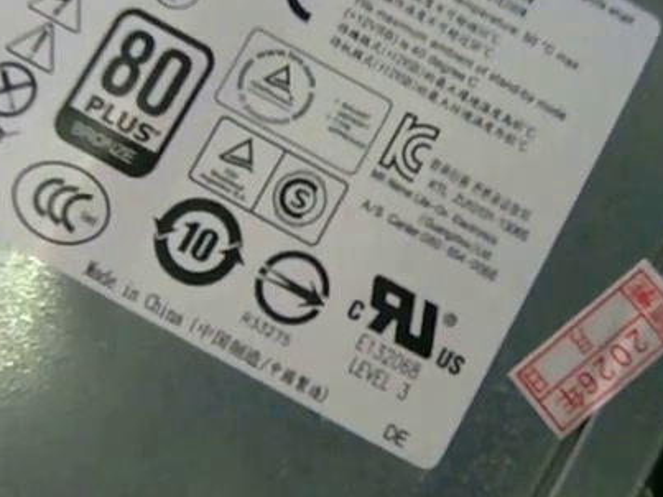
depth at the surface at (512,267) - 2.1 inches.
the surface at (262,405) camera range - 2.0 inches.
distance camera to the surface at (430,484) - 2.0 inches.
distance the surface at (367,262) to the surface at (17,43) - 1.3 inches.
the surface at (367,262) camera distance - 2.1 inches.
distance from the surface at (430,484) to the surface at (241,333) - 0.8 inches.
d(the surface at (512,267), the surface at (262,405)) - 0.9 inches.
